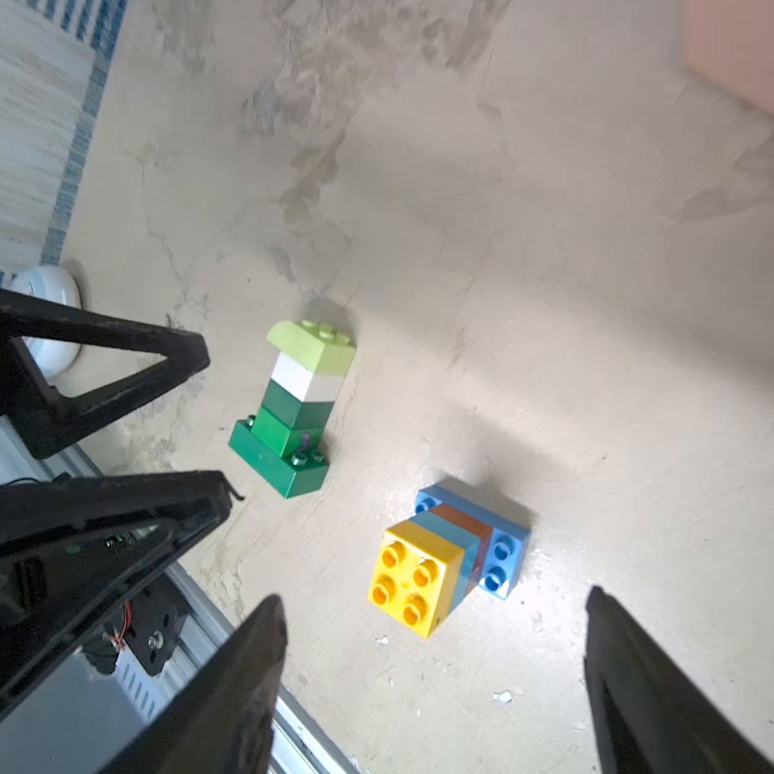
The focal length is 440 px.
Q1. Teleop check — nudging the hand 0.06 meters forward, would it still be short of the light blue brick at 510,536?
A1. Yes.

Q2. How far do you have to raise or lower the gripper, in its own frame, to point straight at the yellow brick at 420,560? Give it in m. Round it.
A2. Down by 0.06 meters.

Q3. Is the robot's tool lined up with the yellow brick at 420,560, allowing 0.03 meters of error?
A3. No.

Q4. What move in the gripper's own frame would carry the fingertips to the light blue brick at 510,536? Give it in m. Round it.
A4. Right by 0.04 meters, down by 0.08 meters, forward by 0.11 meters.

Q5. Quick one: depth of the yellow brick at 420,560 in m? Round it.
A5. Roughly 0.18 meters.

